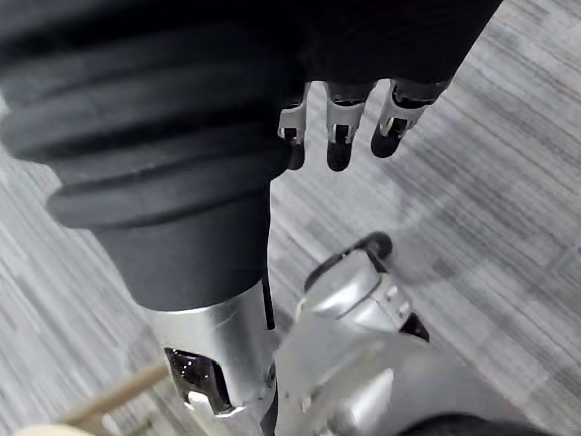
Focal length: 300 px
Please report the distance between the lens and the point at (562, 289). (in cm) Roughly 49 centimetres.
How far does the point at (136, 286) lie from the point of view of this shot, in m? Its depth is about 0.07 metres.
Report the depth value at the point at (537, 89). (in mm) The point at (537, 89) sits about 511 millimetres away.
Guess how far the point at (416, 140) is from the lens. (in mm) The point at (416, 140) sits about 565 millimetres away.
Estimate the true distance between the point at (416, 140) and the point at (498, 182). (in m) 0.15 metres
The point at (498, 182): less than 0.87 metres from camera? Yes
